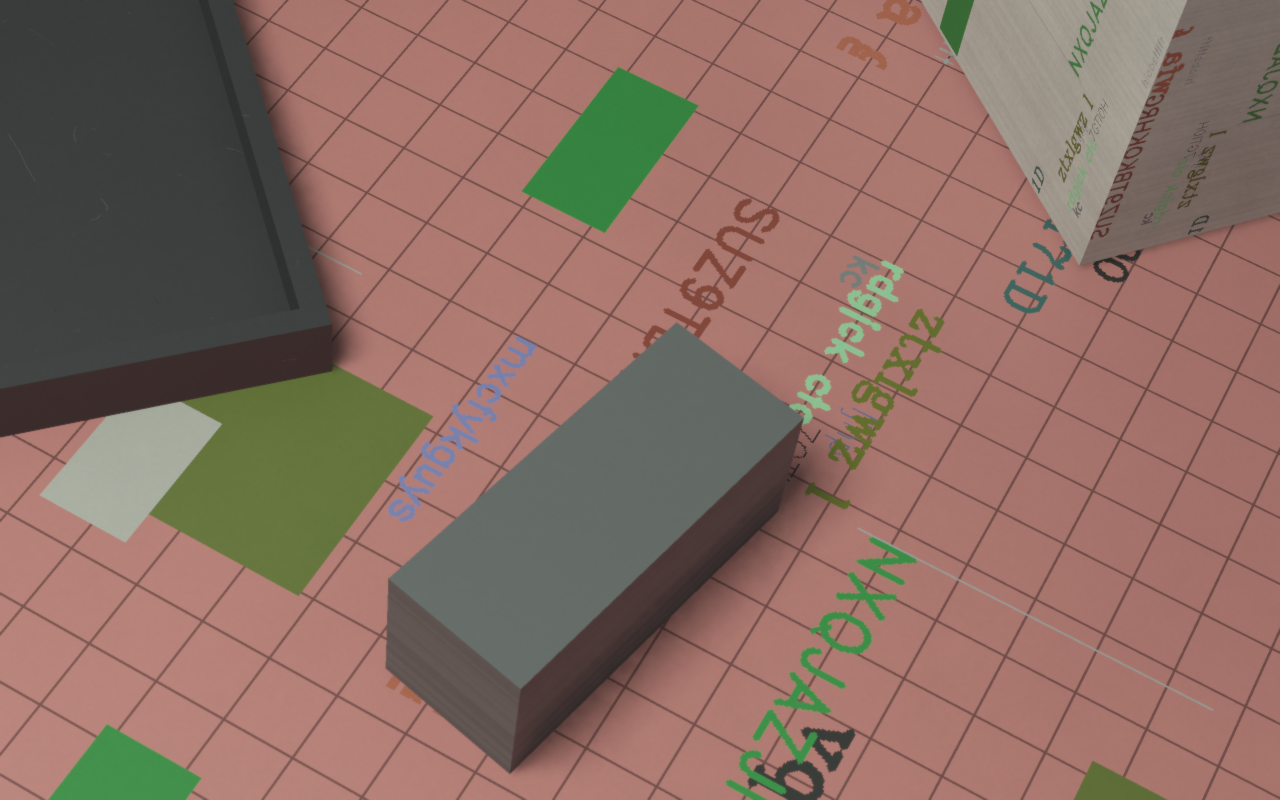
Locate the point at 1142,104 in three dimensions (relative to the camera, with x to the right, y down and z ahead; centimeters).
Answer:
(7.9, -4.6, 38.2)

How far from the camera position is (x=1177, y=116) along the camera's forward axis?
388mm

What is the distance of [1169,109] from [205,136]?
159 millimetres

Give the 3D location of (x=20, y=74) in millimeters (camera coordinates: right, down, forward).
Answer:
(-105, -55, 413)

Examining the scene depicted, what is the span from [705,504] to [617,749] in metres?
0.039

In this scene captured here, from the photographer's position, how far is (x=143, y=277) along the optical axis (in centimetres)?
39.1

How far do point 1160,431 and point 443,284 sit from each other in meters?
0.120

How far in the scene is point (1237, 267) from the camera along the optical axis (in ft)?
1.376

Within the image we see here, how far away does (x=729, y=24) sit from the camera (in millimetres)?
440

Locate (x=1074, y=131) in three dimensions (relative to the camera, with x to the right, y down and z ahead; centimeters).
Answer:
(7.2, -4.5, 40.5)

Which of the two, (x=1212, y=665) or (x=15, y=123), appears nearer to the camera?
(x=1212, y=665)

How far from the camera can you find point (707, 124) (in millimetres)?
426

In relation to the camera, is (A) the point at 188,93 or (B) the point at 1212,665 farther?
(A) the point at 188,93

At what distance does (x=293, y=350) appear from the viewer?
38.0 centimetres

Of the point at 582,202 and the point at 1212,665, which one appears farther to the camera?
the point at 582,202

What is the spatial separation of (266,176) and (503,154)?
0.147ft

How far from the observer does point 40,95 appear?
0.410 m

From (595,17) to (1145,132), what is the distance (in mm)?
105

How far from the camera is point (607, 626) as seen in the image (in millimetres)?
345

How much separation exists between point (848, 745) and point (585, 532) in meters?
0.052

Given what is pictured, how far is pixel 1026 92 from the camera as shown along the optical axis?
0.417m
